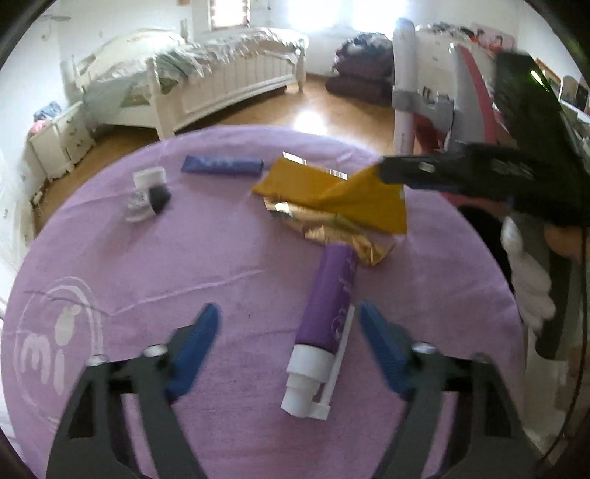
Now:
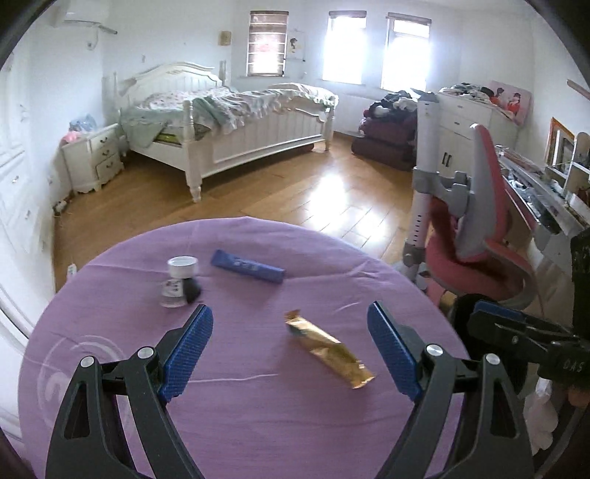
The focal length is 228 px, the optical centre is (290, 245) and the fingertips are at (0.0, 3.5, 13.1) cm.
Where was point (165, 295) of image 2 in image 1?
[129, 207]
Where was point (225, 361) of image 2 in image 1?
[201, 265]
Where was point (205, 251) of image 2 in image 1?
[175, 163]
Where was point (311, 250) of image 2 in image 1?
[292, 143]
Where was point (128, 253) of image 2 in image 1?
[96, 185]
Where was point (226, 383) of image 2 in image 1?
[203, 291]
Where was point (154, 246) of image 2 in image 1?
[122, 171]
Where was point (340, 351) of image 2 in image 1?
[340, 226]
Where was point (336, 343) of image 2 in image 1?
[334, 217]
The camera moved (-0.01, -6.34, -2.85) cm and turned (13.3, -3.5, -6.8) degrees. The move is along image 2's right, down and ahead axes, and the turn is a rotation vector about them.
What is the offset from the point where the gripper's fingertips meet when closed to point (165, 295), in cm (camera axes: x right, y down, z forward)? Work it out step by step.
Match in image 1: (129, 207)
Lens distortion: too large to triangulate
Estimated depth ≈ 22.3 cm
Right of the camera ≈ -14.0 cm
Down from the camera ≈ 5.6 cm
Offset = (right, down, depth) - fingertips = (-14.0, 5.6, 22.3) - (0.0, 3.5, 13.1) = (-14.0, 2.1, 9.2) cm
Between the fingers? no
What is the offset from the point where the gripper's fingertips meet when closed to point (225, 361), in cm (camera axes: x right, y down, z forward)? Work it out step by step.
Match in image 1: (201, 265)
Lens distortion: too large to triangulate
Estimated depth ≈ 18.1 cm
Right of the camera ≈ -5.9 cm
Down from the camera ≈ 10.6 cm
Offset = (right, down, depth) - fingertips = (-5.9, 10.6, 18.1) - (0.0, 3.5, 13.1) = (-5.9, 7.1, 5.0) cm
Between the fingers? no
